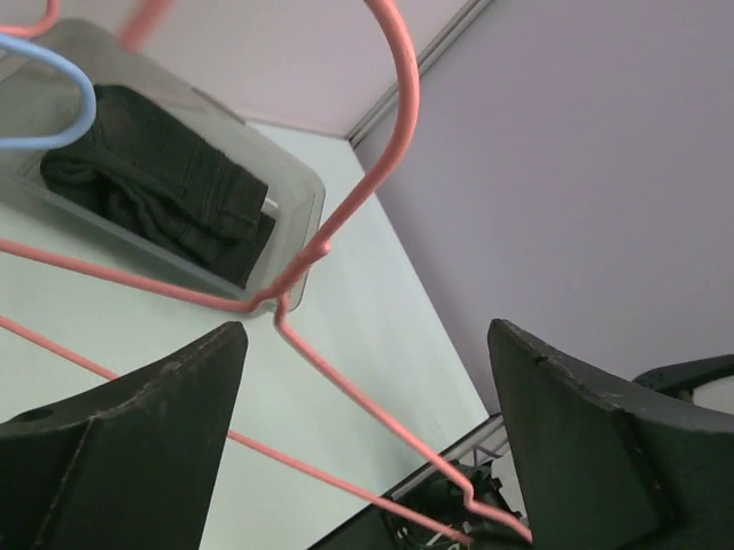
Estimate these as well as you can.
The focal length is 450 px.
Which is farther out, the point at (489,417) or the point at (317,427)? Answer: The point at (489,417) is further.
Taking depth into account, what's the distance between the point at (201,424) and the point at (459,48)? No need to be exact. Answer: They're about 39 in apart.
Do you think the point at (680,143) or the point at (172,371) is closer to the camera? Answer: The nearer one is the point at (172,371).
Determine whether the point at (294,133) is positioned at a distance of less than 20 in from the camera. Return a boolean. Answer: False
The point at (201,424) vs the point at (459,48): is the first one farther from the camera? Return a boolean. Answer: False
